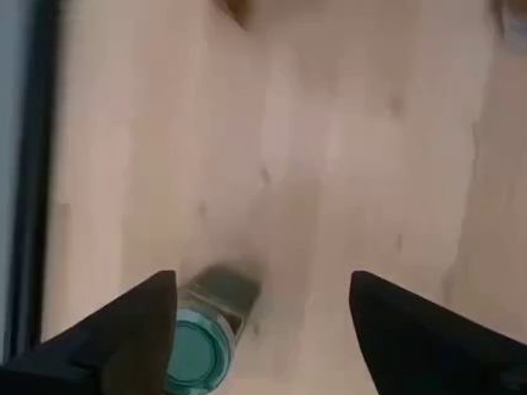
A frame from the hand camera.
Operator: Relative to the gripper's current aim, how far over and up or down is the green-lidded jar @ <199, 368>? Report lengths in cm. Tell me briefly.
Robot: Go 2.5cm left and 7.2cm down.
Operator: How far must the end effector move forward until its tips are level with the green-lidded jar @ <199, 368>? Report lengths in cm. Tell me briefly.
Robot: 5.5cm from the fingertips.
